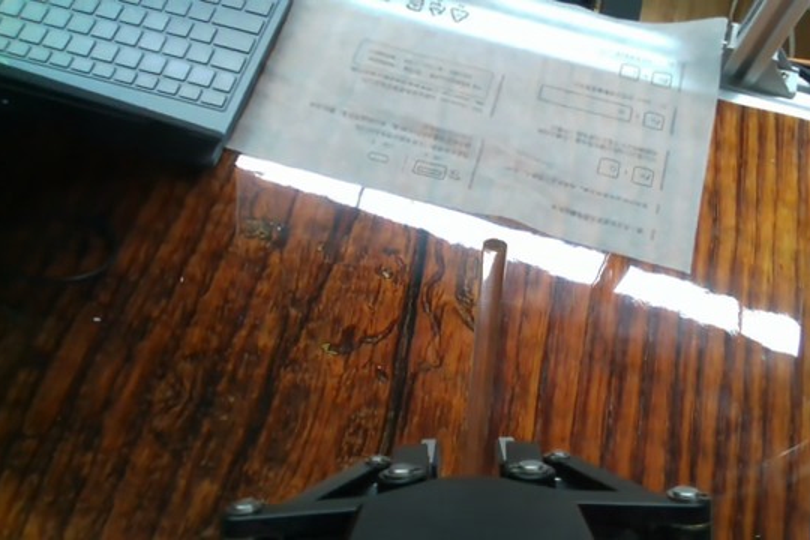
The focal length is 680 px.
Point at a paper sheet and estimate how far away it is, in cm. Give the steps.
Location: (522, 111)
Edges: (263, 76), (708, 146)
Size in pixels = √((708 − 263)² + (146 − 76)²) = 450 px
True size ≈ 34.2 cm
Distance from the camera = focal length × true size ÷ size in pixels = 680 × 34.2 ÷ 450 = 51.7 cm
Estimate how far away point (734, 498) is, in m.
0.41
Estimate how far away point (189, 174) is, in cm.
47.7
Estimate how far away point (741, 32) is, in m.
0.52
